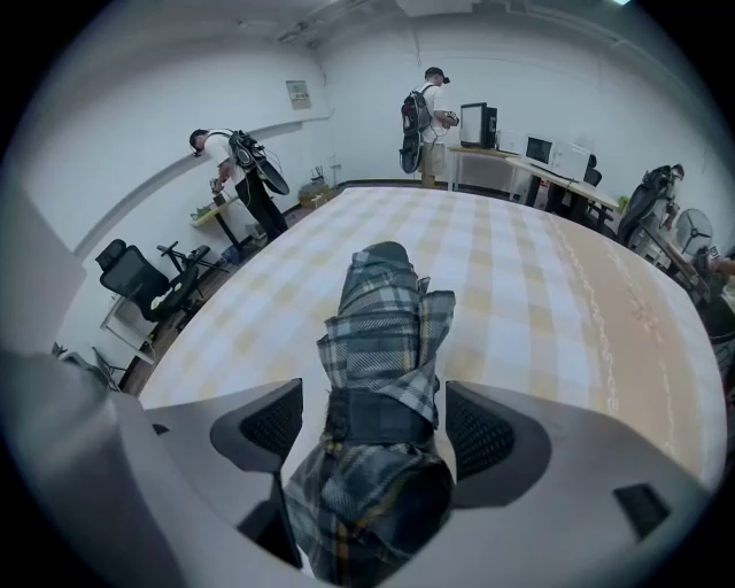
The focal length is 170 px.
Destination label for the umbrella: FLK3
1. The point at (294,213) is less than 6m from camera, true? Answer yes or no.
Yes
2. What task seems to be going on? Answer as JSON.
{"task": "handling a folded umbrella on a table"}
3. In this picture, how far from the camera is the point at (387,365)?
0.11m
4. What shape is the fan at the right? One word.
Round
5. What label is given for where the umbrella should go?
The umbrella should go to FLK3.
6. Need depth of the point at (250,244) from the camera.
2.04m
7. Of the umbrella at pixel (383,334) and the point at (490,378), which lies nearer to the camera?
The umbrella at pixel (383,334)
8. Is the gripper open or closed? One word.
Open
